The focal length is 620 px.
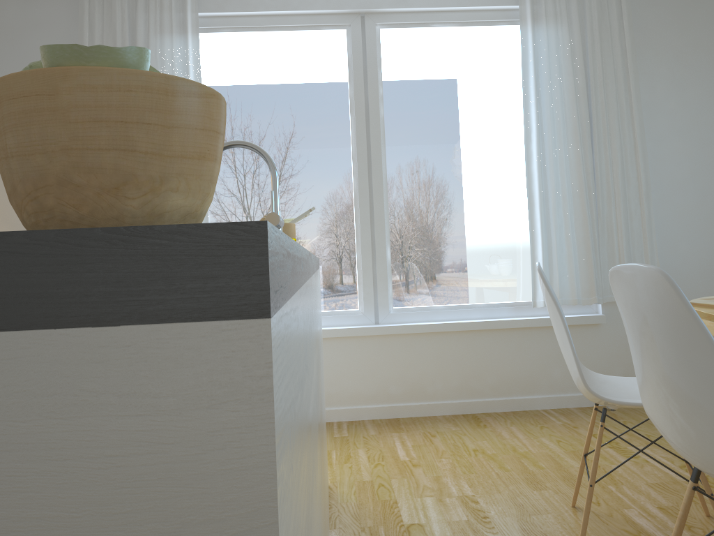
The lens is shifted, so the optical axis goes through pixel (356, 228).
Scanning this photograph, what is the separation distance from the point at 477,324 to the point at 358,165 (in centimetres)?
119

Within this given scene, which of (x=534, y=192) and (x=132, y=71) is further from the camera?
(x=534, y=192)

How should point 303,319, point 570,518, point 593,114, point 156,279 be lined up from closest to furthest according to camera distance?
point 156,279 → point 303,319 → point 570,518 → point 593,114

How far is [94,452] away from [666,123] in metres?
4.18

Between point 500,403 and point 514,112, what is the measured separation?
178cm

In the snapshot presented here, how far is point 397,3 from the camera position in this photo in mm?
3779

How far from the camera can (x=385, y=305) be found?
3.74 m

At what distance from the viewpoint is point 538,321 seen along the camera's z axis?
12.0 feet

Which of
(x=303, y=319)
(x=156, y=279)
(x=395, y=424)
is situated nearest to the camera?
(x=156, y=279)

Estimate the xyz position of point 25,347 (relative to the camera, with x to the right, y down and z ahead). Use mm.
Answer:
(-132, 47, 245)

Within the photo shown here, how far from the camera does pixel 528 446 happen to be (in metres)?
2.99

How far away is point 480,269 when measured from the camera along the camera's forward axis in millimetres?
3811

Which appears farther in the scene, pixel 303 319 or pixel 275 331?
pixel 303 319

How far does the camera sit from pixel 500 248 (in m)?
3.83

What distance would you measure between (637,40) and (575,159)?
0.90 m

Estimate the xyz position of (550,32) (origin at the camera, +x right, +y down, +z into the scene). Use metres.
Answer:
(1.17, -1.19, 3.74)

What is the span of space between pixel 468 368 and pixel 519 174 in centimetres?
123

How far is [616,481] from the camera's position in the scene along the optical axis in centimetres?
248

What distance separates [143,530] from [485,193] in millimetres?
3718

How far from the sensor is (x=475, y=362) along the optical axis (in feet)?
12.1

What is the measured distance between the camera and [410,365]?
366 centimetres

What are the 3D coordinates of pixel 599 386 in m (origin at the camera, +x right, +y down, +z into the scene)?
(0.84, 0.55, 2.15)

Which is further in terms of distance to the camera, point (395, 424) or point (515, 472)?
point (395, 424)
